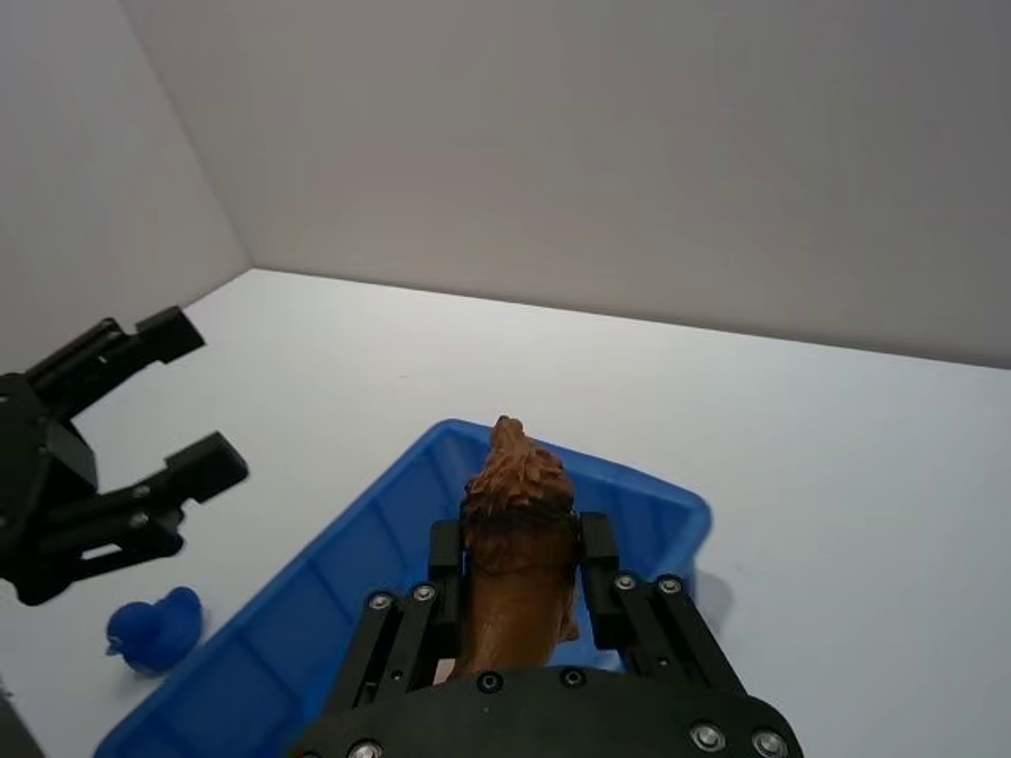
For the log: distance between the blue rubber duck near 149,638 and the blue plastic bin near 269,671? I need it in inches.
4.0 in
